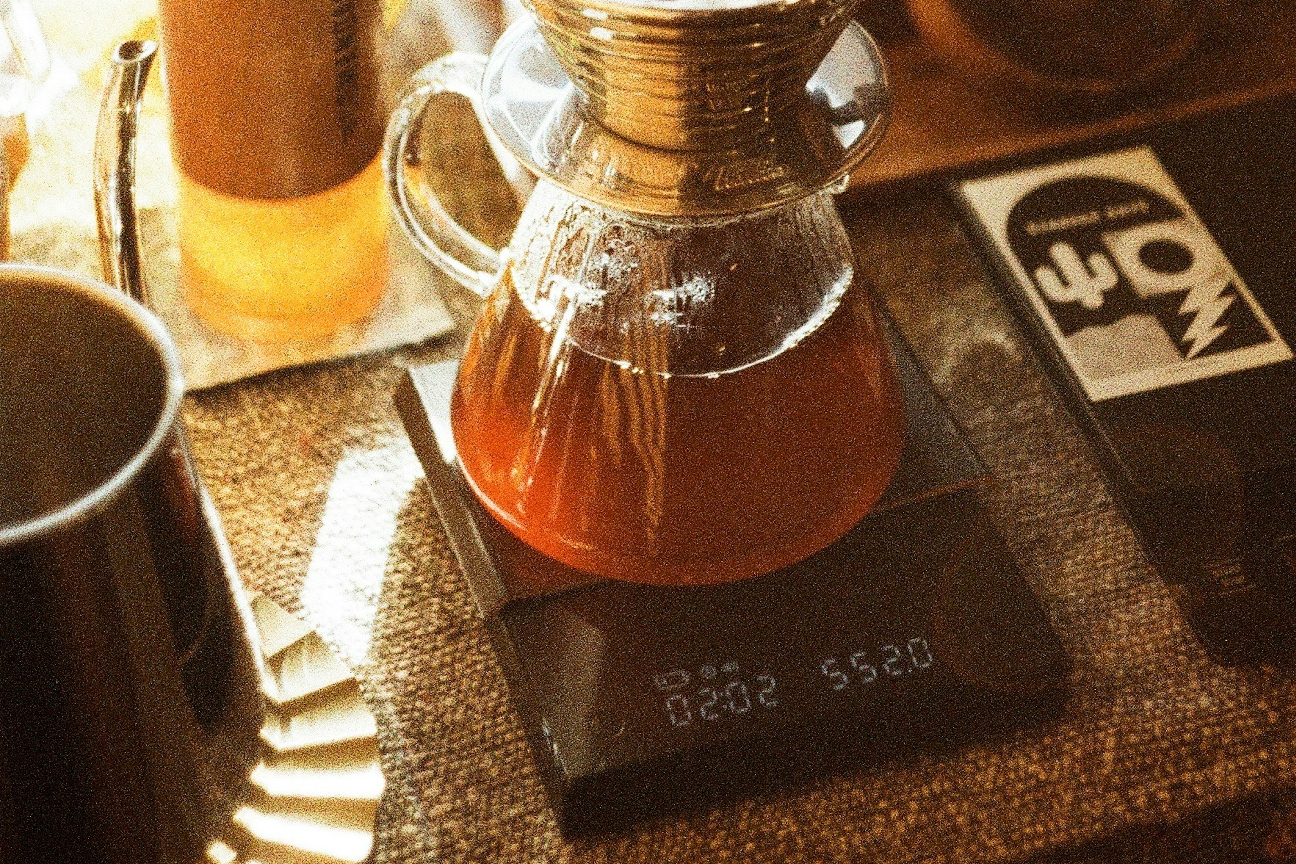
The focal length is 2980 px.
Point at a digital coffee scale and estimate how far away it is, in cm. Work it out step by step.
Position in the image: (756, 643)
Opposite edges: (493, 643), (1050, 630)
Size in the image = √((1050 - 493)² + (643 - 630)²) = 557 px
Real size ≈ 13.8 cm
Depth = focal length × real size / size in the image = 2980 × 13.8 / 557 = 73.8 cm
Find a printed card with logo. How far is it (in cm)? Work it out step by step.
Position in the image: (1123, 272)
Opposite edges: (986, 178), (1246, 370)
Size in the image = √((1246 - 986)² + (370 - 178)²) = 323 px
Real size ≈ 9.3 cm
Depth = focal length × real size / size in the image = 2980 × 9.3 / 323 = 85.8 cm
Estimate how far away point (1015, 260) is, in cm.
85.9
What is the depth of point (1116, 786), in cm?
74.0
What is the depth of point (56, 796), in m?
0.644
